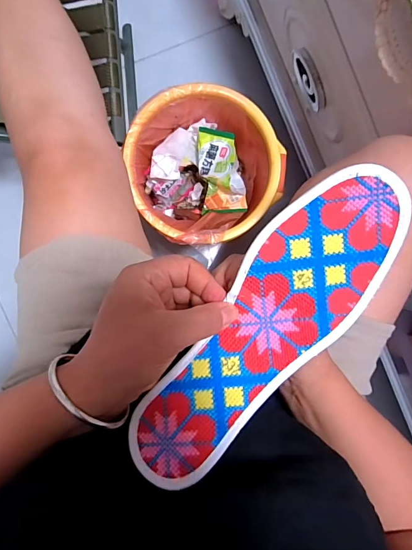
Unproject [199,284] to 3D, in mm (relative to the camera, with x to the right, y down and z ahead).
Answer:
(-5, 7, 257)

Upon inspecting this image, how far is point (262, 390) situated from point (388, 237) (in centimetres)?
13.1

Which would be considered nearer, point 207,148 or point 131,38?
point 207,148

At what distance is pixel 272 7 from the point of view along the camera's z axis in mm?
662

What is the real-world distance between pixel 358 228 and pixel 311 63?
0.509 metres

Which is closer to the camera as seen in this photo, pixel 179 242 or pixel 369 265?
pixel 369 265

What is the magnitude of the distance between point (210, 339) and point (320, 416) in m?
0.137

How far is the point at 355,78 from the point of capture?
21.33 inches

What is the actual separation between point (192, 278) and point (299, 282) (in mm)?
75

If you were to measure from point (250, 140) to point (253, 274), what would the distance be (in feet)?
1.553

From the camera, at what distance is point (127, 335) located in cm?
21.6

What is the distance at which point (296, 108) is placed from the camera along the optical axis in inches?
28.58

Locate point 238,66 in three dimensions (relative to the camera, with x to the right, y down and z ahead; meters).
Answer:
(0.077, -0.500, 0.854)

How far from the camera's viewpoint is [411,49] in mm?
390

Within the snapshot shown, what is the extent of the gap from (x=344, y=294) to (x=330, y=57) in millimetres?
504

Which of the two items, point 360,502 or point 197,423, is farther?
point 360,502

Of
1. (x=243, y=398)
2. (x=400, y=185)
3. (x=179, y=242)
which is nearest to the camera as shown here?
(x=400, y=185)

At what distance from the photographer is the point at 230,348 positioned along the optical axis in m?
0.250

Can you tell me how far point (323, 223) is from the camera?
23.3 centimetres

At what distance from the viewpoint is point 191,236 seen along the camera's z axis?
566 mm

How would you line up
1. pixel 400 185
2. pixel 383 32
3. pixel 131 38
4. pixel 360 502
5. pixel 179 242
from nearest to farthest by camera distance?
pixel 400 185
pixel 360 502
pixel 383 32
pixel 179 242
pixel 131 38

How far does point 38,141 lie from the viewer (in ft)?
1.512

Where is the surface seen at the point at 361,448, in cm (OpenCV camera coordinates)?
(13.5, 15.0, 30.8)
